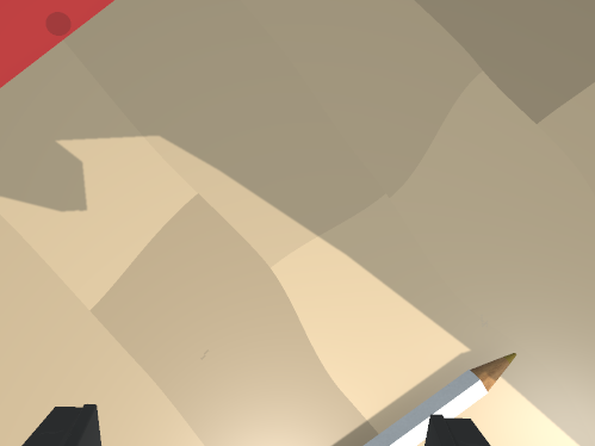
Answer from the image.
How far does the pencil at (x=398, y=438) sit from the surface at (x=121, y=440)?
A) 2 cm
B) 1 cm
C) 9 cm
D) 5 cm
C) 9 cm

Find the distance between the pencil at (x=398, y=438) and the camera.
A) 8 cm
B) 17 cm
B) 17 cm

Let me know whether the surface at (x=28, y=427) is farther from the camera than 40 cm.
A) Yes
B) No
B) No

Measure the surface at (x=452, y=248) to the surface at (x=477, y=205), straight line.
A) 2 cm
B) 3 cm
A) 2 cm

Give me the depth of the surface at (x=121, y=340).
A) 4 cm
B) 8 cm
C) 16 cm
C) 16 cm

